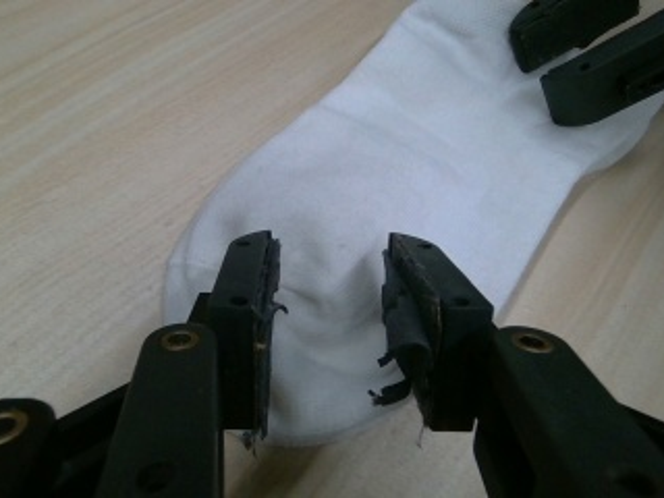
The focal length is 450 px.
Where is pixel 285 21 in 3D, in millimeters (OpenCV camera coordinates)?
(-18, -87, 171)

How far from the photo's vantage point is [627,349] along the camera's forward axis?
0.449 ft

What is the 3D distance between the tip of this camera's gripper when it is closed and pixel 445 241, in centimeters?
3.6

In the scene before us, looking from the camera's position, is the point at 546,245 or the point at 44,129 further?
the point at 546,245

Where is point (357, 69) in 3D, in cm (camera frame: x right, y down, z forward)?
(0.9, -6.4, 16.1)

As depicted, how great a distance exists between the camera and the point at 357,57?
171mm

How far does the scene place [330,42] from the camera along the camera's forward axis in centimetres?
17.1

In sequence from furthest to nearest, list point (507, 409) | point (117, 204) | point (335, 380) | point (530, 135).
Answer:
point (530, 135) → point (117, 204) → point (335, 380) → point (507, 409)

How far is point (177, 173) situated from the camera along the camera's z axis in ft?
0.423

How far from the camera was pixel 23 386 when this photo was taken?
3.70 inches

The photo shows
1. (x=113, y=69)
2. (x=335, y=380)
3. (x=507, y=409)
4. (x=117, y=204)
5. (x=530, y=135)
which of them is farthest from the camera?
(x=530, y=135)

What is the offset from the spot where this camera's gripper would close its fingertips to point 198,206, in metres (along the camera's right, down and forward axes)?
(-0.037, -0.019, 0.008)

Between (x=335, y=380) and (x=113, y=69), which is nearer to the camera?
(x=335, y=380)

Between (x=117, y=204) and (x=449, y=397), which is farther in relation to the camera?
(x=117, y=204)

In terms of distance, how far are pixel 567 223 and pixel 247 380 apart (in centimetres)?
12.9

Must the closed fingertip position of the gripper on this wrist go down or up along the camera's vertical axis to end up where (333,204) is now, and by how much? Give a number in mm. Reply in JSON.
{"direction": "up", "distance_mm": 19}

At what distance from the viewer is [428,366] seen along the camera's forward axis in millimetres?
73

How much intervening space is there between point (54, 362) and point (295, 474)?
0.061 meters

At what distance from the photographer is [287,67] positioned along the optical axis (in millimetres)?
160

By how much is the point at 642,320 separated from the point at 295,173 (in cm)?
11.3

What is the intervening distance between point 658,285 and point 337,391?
0.117 meters

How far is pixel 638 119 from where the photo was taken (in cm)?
17.2

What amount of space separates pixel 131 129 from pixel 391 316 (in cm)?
10.0

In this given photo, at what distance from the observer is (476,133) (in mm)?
159

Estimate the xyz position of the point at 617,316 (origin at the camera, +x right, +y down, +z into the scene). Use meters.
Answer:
(0.085, 0.020, 0.142)

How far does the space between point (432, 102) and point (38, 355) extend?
0.469 feet

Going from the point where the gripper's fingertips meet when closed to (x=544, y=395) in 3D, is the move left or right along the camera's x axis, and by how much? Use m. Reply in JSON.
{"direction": "right", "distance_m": 0.026}
